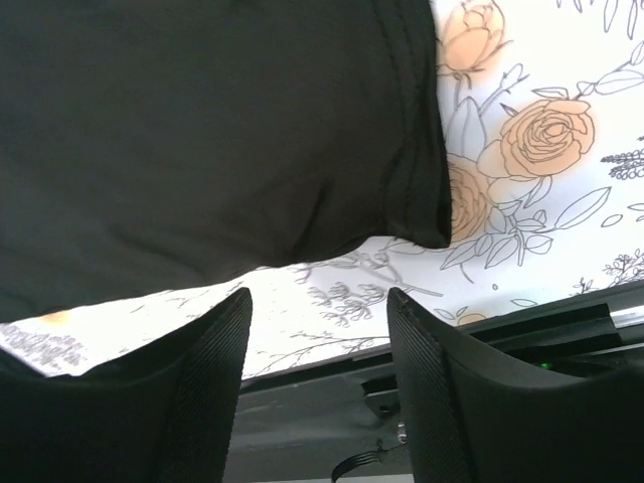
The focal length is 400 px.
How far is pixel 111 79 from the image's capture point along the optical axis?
14.3 cm

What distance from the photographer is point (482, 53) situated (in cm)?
11.2

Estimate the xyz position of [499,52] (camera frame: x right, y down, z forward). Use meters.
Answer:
(0.050, -0.055, 0.111)

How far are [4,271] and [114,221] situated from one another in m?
0.108

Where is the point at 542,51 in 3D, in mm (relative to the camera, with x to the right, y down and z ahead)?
(61, -54, 108)

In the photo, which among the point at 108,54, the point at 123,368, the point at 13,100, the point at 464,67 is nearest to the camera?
the point at 123,368

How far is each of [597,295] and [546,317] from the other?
0.069ft

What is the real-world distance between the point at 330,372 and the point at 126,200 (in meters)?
0.143

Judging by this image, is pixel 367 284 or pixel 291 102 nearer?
pixel 291 102

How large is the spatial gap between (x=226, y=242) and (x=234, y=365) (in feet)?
0.239

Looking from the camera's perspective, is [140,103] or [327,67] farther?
[140,103]

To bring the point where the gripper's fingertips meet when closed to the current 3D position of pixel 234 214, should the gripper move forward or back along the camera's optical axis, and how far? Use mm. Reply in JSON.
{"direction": "forward", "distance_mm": 20}

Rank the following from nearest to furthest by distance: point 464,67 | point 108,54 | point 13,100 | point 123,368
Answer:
point 123,368
point 464,67
point 108,54
point 13,100

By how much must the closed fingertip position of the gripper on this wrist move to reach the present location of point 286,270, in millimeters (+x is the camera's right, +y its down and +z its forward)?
(-15, -8, 35)

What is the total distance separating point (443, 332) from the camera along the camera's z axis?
100 millimetres

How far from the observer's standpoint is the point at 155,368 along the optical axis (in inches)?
2.95

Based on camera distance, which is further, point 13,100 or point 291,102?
point 13,100

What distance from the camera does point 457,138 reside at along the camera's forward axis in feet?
0.422

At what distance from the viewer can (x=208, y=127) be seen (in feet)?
0.479

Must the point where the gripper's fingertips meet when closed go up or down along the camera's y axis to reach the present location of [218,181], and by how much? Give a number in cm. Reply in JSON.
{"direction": "up", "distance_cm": 4.5}

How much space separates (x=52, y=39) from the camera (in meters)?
0.138

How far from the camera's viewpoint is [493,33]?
0.108 metres

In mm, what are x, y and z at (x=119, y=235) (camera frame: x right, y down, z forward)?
(-101, -5, 195)

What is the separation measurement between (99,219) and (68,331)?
0.409 feet

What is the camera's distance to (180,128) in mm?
149

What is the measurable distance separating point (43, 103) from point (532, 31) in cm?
17.5

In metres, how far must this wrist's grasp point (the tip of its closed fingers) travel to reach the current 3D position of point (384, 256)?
0.035
